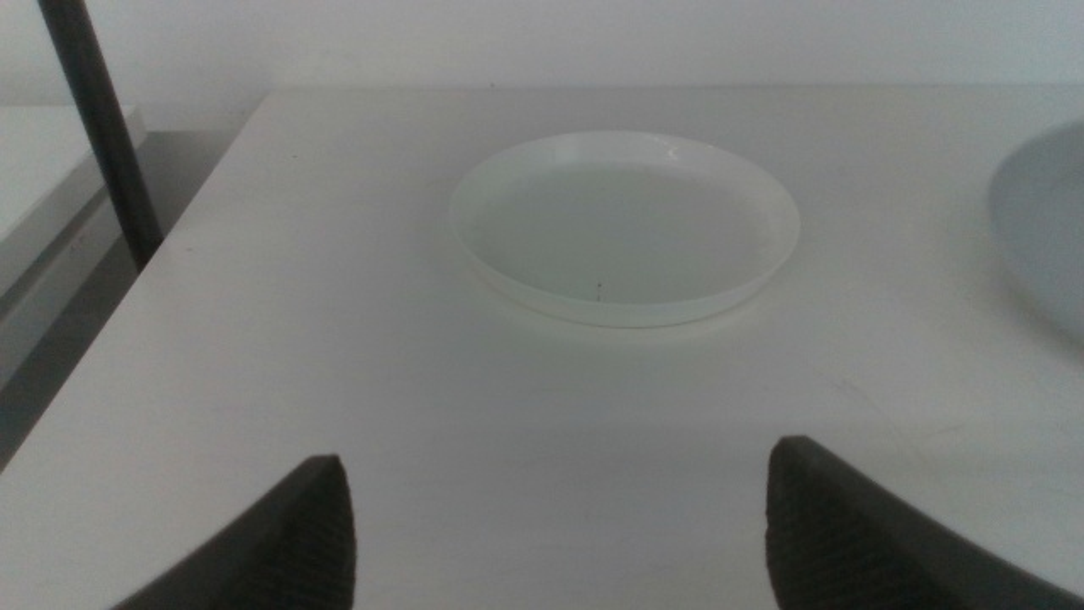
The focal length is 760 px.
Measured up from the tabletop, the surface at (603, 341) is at 0.0 in.
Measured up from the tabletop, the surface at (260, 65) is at 0.7 in.
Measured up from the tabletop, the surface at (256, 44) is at 1.4 in.
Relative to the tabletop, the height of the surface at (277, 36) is 1.6 in.
